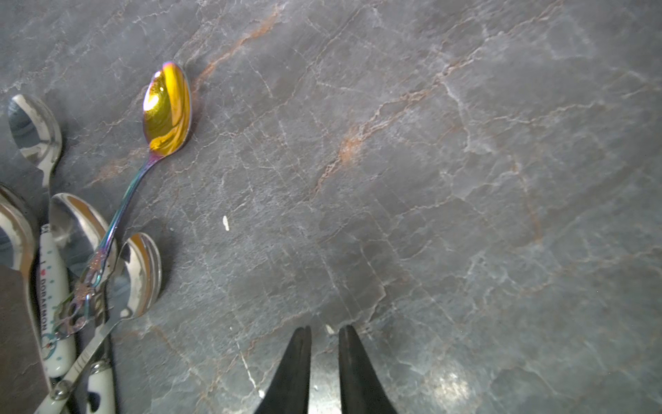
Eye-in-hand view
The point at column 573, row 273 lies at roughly 10.9 cm from the camera.
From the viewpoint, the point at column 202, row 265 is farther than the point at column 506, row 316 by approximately 2.9 cm.
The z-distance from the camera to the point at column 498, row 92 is 12.5 cm.
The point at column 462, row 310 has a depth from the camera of 11.4 cm.
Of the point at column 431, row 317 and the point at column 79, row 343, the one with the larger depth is the point at column 79, row 343.
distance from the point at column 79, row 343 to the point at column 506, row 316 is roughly 24.7 cm
